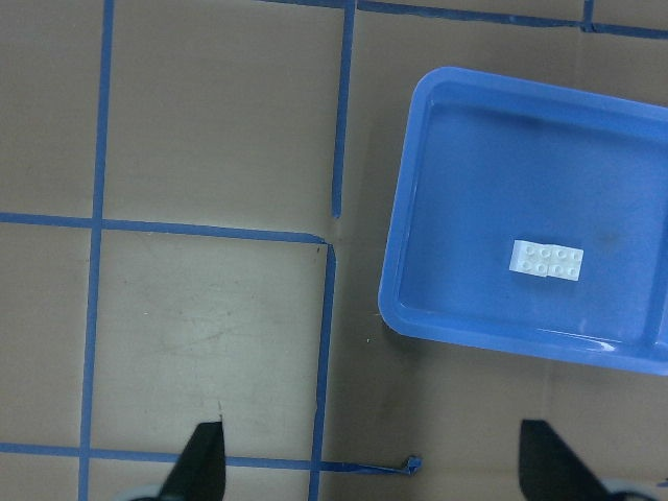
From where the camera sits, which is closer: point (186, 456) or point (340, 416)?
point (186, 456)

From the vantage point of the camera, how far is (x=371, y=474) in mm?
516

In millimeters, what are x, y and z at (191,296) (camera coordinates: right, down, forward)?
(-150, 46, 501)

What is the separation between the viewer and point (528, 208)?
19.97 inches

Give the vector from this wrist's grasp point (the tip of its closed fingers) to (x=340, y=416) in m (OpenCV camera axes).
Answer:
(-0.008, 0.116, 0.352)

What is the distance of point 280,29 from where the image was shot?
0.490 m

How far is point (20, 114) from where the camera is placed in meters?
0.486

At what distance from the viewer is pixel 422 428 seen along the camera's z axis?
0.515 m

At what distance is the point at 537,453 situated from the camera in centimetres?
13.3

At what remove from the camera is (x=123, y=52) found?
0.486 m

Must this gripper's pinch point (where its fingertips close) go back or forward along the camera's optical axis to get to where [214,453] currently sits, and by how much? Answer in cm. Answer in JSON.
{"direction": "back", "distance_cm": 2.8}

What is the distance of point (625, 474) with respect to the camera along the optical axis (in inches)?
20.73

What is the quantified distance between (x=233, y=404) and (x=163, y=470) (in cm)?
10.2

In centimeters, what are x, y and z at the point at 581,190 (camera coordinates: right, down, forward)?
(25.7, -6.5, 50.8)

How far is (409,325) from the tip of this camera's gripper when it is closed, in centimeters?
32.6

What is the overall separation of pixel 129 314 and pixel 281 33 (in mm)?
326

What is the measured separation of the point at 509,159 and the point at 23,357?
1.784 feet

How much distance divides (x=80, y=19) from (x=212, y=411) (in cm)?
42.1

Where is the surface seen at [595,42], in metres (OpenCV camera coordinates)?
(0.269, -0.218, 0.501)

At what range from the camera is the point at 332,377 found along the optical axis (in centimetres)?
51.0

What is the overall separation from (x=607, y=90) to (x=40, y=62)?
0.582 metres

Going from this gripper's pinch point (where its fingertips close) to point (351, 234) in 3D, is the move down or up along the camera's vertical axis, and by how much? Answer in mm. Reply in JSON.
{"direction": "up", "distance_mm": 76}

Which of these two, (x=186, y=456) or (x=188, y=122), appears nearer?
(x=186, y=456)

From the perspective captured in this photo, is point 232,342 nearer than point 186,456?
No

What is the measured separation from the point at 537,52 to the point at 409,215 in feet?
0.700
